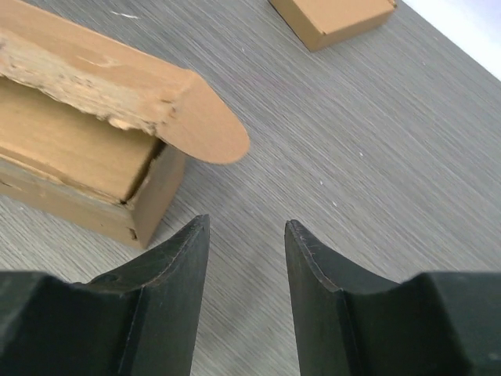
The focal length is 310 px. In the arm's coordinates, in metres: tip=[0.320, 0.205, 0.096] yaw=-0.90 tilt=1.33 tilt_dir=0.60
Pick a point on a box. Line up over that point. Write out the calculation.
Box: at (321, 23)
Spot straight below the gripper: (217, 259)
Error right in the image ≈ 0.088 m
Error up in the image ≈ 0.239 m
Image right, in the arm's axes = (cos(yaw), sin(yaw)) = (cos(-0.90), sin(-0.90)) = (0.622, -0.783)
Image up, in the arm's axes = (-sin(yaw), cos(yaw)) = (0.783, 0.622)
Move = error right · image right + error up · image up = 0.088 · (0.622, -0.783) + 0.239 · (0.783, 0.622) = (0.242, 0.080) m
New position = tip + move = (0.320, 0.205) + (0.242, 0.080) = (0.562, 0.285) m
Distance to move = √(0.242² + 0.080²) = 0.255 m
Lined up already (within 0.02 m)? 0.255 ≥ 0.02, so no
